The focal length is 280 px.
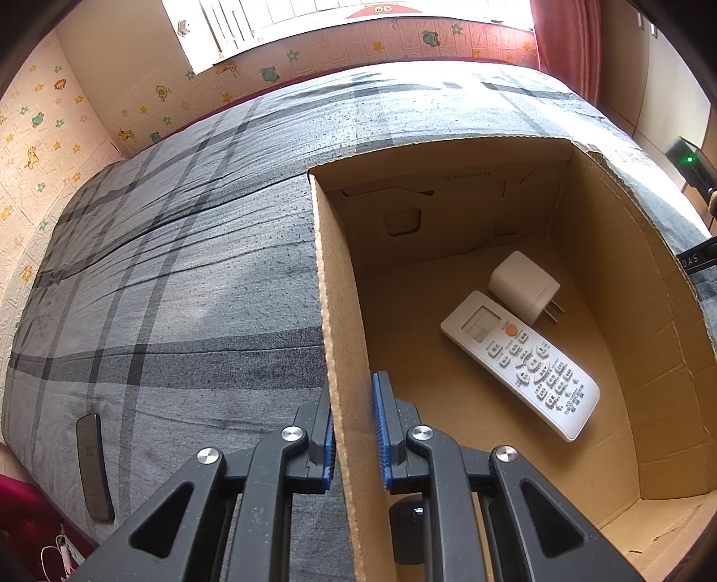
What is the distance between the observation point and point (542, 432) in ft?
0.49

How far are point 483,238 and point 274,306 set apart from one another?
205mm

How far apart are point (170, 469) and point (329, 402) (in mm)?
218

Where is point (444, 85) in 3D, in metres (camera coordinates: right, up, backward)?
(0.213, 0.523, -0.458)

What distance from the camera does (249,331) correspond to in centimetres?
24.5

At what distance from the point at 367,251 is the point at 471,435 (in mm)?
164

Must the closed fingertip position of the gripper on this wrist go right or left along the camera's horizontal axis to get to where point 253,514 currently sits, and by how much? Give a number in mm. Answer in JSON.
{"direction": "left", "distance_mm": 23}

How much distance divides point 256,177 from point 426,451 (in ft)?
1.47

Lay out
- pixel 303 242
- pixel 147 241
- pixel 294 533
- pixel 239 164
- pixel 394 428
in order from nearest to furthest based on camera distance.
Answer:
1. pixel 394 428
2. pixel 294 533
3. pixel 303 242
4. pixel 147 241
5. pixel 239 164

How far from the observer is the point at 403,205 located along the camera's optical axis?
0.630 ft

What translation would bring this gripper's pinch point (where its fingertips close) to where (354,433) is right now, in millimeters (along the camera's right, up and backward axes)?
(1, -9, 40)

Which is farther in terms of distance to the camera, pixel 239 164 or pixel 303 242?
pixel 239 164

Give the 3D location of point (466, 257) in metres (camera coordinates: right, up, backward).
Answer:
(0.104, 0.048, -0.235)

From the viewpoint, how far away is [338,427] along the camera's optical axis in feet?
0.27

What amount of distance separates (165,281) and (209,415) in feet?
0.70

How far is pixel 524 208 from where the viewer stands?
0.660 feet

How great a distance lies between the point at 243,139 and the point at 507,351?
62.7 centimetres

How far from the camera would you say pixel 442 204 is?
19.4 cm

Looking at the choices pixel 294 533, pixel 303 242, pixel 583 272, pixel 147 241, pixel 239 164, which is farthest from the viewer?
pixel 239 164

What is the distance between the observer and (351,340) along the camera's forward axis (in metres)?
0.12

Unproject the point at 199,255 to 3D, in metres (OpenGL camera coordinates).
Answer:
(-0.206, 0.073, -0.323)

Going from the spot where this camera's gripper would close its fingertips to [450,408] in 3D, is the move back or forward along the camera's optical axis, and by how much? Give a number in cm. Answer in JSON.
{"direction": "forward", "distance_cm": 4.7}

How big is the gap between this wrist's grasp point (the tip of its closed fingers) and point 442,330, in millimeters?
95

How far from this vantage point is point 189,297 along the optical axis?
28.8 cm

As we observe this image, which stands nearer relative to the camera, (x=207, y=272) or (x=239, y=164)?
(x=207, y=272)

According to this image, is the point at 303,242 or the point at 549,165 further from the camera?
the point at 303,242

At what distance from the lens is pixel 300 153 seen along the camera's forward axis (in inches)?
15.53
